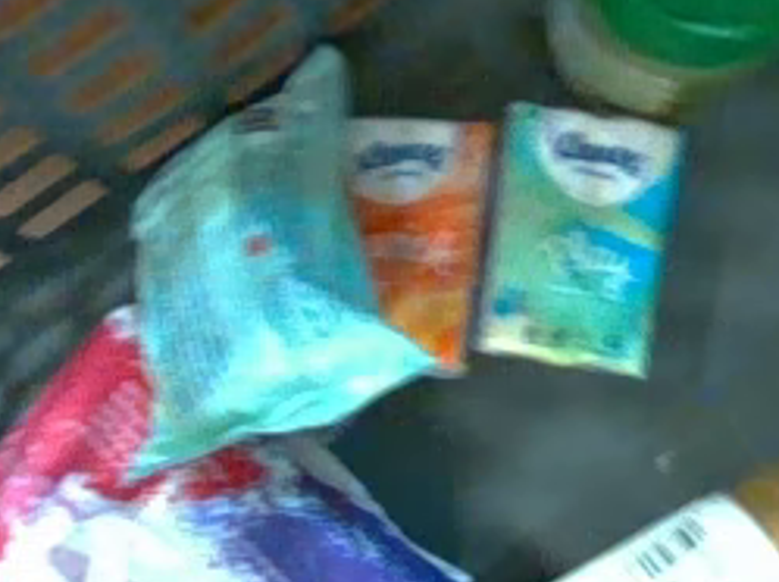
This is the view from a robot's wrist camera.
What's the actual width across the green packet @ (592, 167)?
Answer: About 4.8 cm, judging by the image.
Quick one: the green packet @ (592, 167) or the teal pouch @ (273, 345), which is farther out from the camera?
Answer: Looks like the green packet.
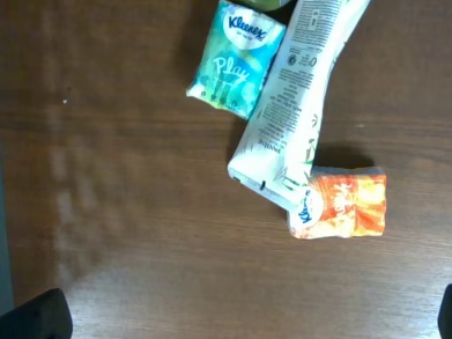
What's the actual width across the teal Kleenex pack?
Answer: About 4.8 cm, judging by the image.
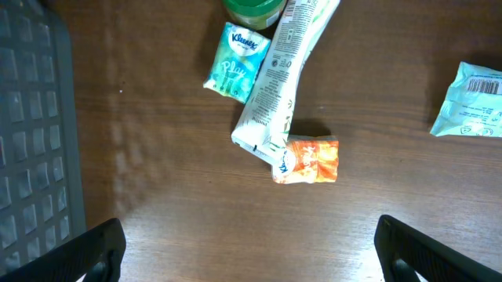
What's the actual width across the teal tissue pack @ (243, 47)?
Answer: About 4.8 cm, judging by the image.
